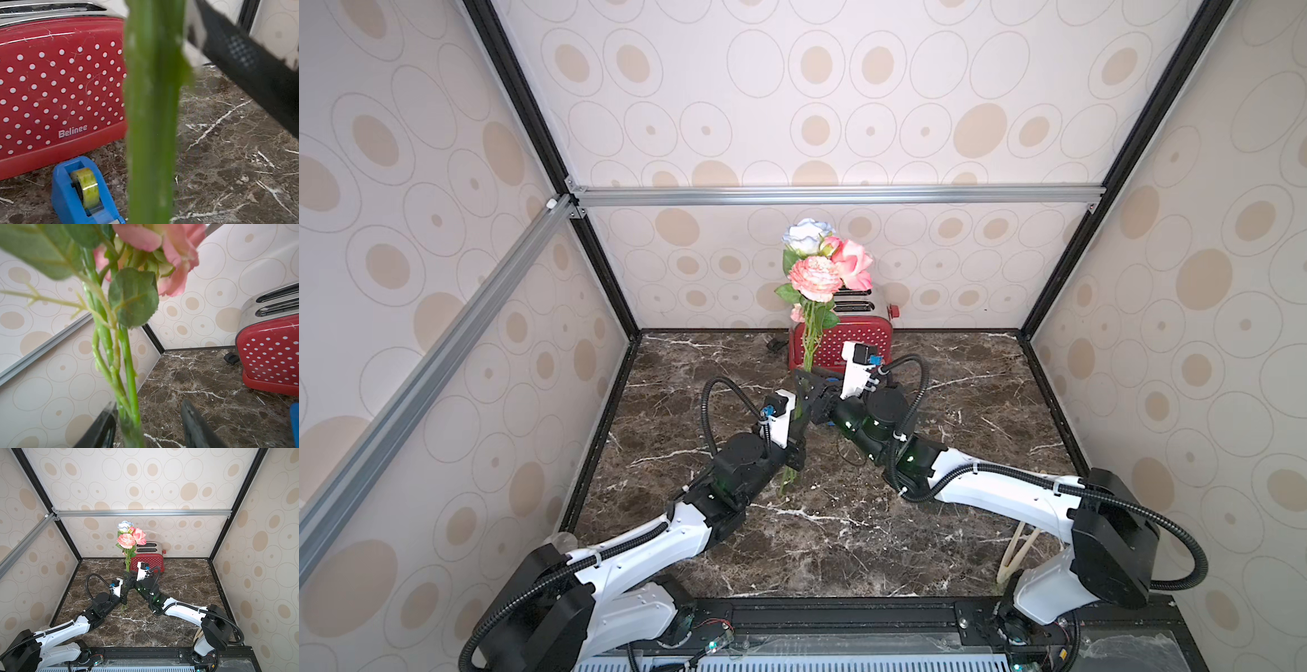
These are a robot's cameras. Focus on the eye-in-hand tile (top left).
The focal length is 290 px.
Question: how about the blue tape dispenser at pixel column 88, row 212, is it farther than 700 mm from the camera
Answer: Nope.

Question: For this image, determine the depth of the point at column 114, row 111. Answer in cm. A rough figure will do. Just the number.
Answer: 45

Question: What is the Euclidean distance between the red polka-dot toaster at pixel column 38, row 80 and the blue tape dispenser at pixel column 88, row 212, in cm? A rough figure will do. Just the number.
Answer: 16

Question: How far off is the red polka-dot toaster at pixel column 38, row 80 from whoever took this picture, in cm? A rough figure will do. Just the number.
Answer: 34

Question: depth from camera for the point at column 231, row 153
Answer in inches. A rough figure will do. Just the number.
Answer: 20

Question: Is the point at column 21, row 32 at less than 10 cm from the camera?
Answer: Nope.

